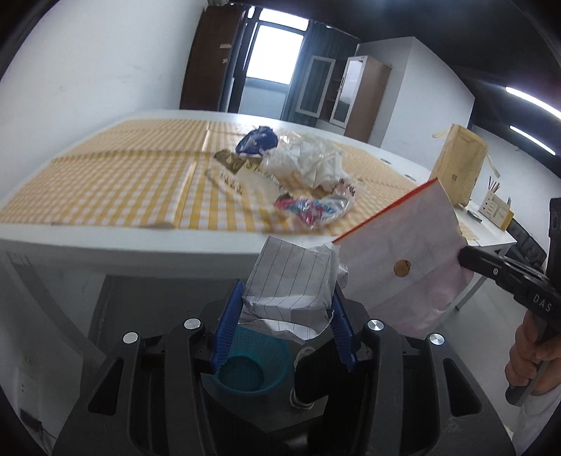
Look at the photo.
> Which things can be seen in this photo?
A table with a yellow striped cover, crumpled packaging, a teal basin, a paper bag, a cabinet and black gripper parts.
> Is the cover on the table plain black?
No, it isn't.
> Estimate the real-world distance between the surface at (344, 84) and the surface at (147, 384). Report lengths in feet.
11
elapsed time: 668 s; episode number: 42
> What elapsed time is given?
668 s
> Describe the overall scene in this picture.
A white table with a yellow and white striped cover stands in a room, with crumpled wrappers and plastic lying on it. Black gripper parts hold a crumpled silvery wrapper in front of the table, and a hand grips a black handle at the right. A round teal container sits on the floor below, and a window and a cabinet are in the background.
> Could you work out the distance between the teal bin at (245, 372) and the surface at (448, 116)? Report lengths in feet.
12
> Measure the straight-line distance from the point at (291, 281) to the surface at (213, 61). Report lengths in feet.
9
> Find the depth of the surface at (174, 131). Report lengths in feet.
2
